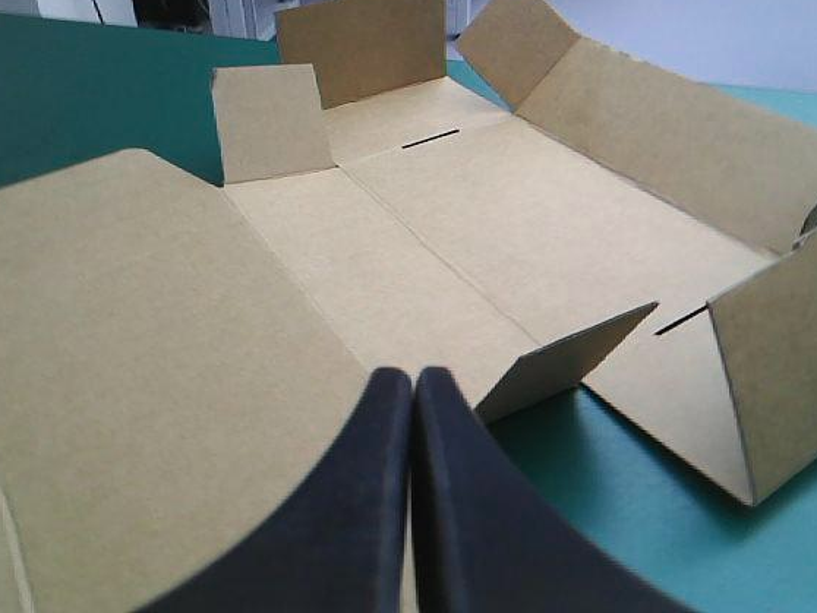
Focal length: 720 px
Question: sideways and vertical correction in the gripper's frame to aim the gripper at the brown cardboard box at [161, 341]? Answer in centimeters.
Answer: left: 14 centimeters, down: 13 centimeters

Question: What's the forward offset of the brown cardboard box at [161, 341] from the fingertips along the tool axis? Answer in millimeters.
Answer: approximately 259 millimeters

